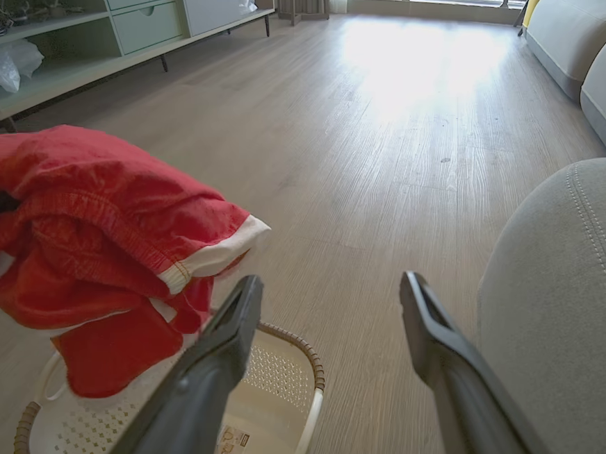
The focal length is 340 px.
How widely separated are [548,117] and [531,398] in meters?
1.29

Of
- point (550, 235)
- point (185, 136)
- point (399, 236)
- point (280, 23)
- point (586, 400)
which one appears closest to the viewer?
point (586, 400)

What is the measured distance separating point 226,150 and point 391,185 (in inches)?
20.91

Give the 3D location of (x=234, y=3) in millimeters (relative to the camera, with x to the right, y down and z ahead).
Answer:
(-364, -1190, 1837)

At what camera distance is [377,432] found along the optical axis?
45.9 centimetres

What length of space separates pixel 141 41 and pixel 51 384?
4.597 feet

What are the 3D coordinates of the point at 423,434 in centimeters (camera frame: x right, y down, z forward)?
(16.4, 28.3, 45.3)

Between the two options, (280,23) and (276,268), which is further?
(280,23)

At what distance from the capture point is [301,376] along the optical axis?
0.39 metres

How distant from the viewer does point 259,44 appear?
217.2 centimetres

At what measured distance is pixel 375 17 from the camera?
284.6cm

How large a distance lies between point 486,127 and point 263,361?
1.13m

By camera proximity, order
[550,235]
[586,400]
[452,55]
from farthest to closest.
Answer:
[452,55] → [550,235] → [586,400]

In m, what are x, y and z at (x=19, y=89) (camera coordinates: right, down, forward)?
(-0.873, -0.423, 1.083)

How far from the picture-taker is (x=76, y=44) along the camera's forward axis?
53.03 inches

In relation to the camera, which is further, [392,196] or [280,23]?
[280,23]

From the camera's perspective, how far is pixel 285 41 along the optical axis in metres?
2.21

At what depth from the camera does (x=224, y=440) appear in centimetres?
45.0

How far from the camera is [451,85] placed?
4.891ft

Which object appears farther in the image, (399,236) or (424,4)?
(424,4)

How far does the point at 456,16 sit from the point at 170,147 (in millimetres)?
2664

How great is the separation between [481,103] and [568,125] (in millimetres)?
319

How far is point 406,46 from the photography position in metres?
2.04
